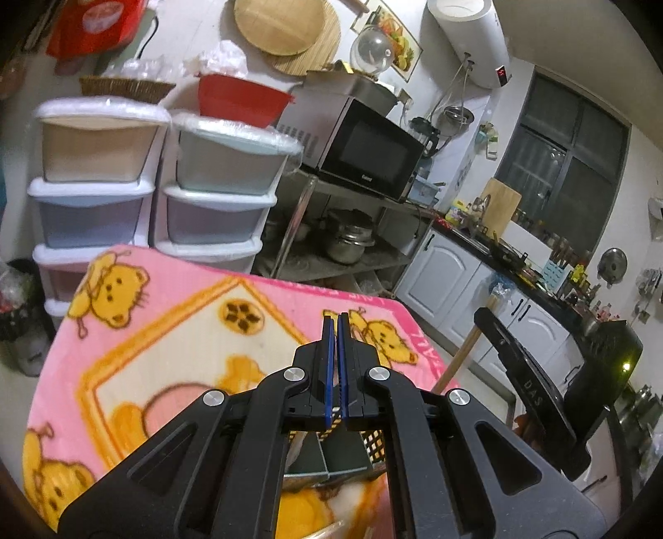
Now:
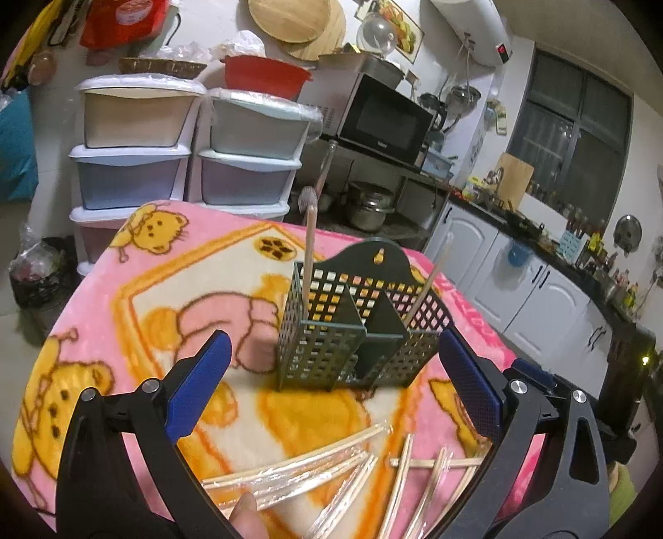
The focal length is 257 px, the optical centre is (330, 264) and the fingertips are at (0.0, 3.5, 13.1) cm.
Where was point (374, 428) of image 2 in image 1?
[336, 524]
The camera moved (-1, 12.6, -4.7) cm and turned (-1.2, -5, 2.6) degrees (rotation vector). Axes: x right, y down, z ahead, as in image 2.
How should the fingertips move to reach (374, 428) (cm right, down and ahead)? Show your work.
Match in image 1: (336, 524)
Lens distortion: too large to triangulate
Depth by eye ≈ 23.7 cm
Right of the camera ≈ 4.8 cm
Down from the camera ≈ 18.0 cm
From the fingertips = (right, down, depth) - fingertips = (4.8, 18.0, 23.7) - (0.0, 3.5, 13.1) = (4.8, 14.5, 10.6) cm
Between the fingers? no
